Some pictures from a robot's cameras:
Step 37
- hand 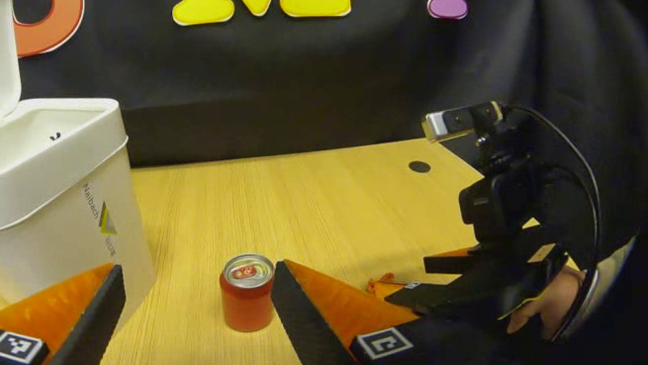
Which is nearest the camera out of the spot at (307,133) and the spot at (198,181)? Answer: the spot at (198,181)
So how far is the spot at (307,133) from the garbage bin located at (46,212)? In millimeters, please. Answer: 568mm
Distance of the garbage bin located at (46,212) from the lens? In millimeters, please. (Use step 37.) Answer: 160mm
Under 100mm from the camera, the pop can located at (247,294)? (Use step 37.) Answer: no
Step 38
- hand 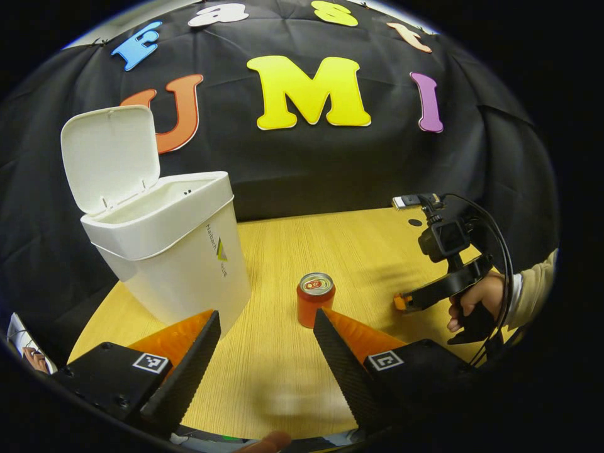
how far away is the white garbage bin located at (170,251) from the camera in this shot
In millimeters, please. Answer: 172mm
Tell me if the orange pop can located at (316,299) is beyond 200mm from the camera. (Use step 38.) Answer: yes
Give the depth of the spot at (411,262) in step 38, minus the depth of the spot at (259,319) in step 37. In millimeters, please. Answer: 137mm
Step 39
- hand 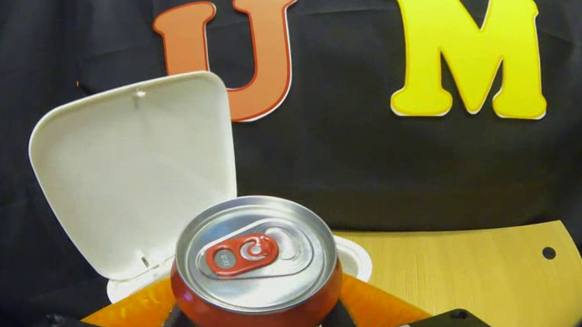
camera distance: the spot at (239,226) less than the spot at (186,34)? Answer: yes
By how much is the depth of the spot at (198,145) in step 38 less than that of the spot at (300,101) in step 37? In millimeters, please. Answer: 149mm
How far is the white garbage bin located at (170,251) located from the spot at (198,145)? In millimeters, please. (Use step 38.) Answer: 444mm
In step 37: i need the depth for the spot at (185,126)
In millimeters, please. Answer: 557mm
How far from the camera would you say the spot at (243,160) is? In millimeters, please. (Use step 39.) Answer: 515mm
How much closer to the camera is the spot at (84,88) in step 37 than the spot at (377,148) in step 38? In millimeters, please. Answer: 148mm
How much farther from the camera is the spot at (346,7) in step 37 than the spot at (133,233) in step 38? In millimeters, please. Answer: 396mm
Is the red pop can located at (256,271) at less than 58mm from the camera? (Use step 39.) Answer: no
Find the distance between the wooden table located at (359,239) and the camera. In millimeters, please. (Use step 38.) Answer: 562mm
